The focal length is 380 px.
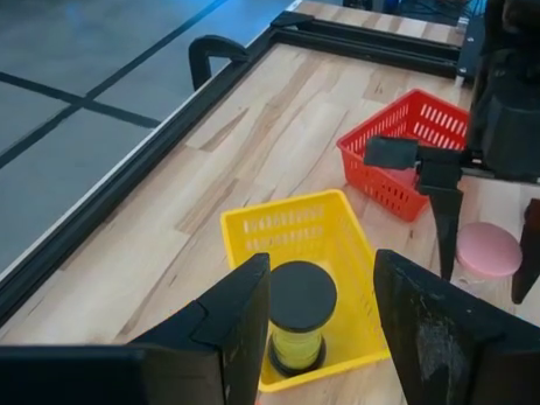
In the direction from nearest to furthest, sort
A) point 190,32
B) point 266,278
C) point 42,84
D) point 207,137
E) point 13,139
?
1. point 266,278
2. point 207,137
3. point 13,139
4. point 42,84
5. point 190,32

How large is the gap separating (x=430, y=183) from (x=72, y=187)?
1716 millimetres

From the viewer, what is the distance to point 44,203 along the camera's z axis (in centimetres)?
160.6

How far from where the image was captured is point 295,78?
580 millimetres

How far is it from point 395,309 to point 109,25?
3141mm

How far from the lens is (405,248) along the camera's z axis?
36.7cm

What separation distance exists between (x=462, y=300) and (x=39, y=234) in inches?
67.28

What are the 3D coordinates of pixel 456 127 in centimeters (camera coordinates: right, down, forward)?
(22.0, -8.8, 43.0)

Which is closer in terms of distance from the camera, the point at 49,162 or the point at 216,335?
the point at 216,335

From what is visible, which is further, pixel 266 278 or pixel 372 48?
pixel 372 48

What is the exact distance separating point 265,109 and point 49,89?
2140 mm

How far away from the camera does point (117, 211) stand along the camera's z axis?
0.414 metres

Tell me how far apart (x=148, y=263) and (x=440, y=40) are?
0.595 meters

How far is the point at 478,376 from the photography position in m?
0.056

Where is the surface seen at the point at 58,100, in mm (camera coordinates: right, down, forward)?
(-1147, -554, 2114)

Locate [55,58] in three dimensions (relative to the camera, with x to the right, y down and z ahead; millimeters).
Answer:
(-1338, -898, 2424)

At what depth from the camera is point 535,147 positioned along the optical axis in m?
0.168

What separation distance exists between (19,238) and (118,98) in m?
0.942

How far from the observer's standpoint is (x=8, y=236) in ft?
4.927

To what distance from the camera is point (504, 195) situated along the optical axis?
406 mm

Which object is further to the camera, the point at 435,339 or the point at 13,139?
the point at 13,139

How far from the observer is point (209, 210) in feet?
1.346

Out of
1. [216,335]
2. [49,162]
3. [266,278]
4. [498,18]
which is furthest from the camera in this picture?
[49,162]
